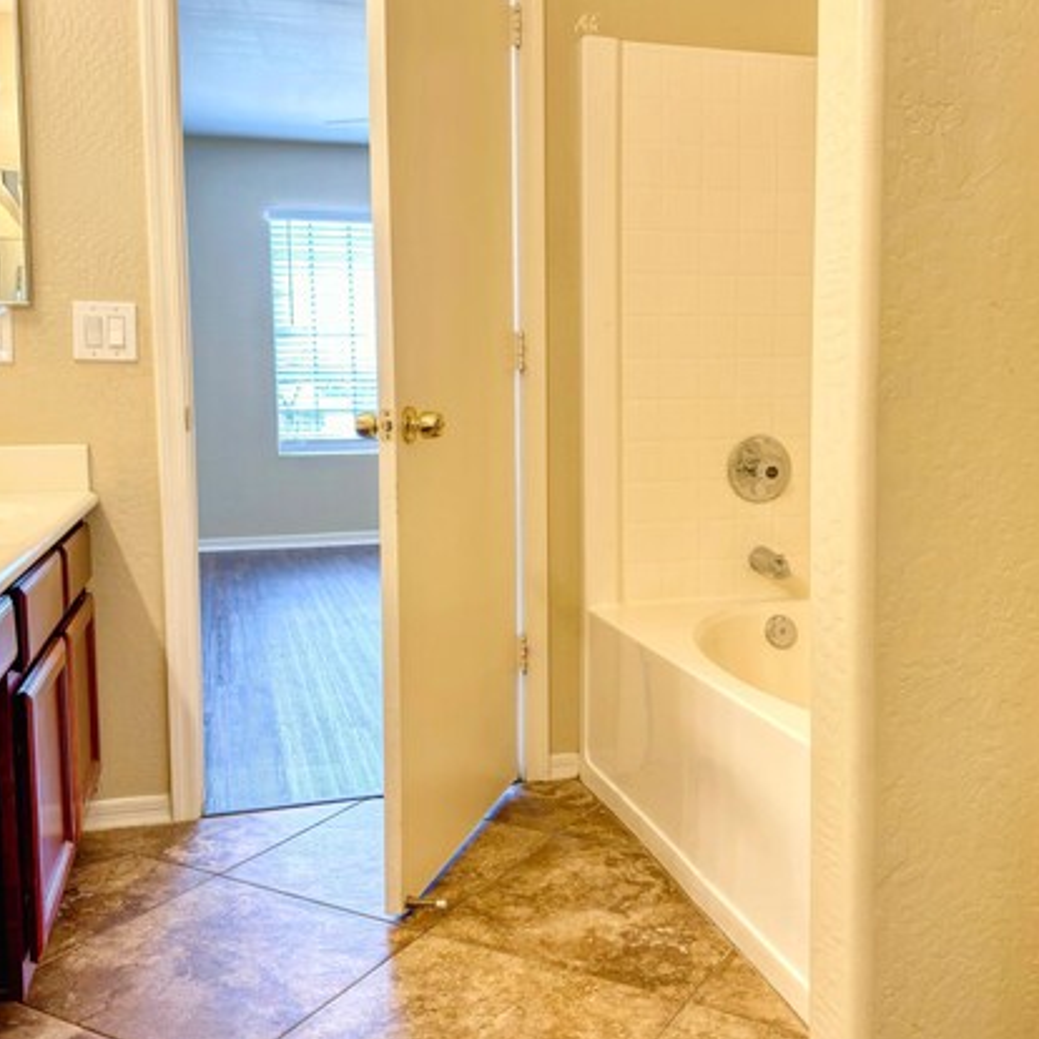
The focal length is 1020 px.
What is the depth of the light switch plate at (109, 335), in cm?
219.5
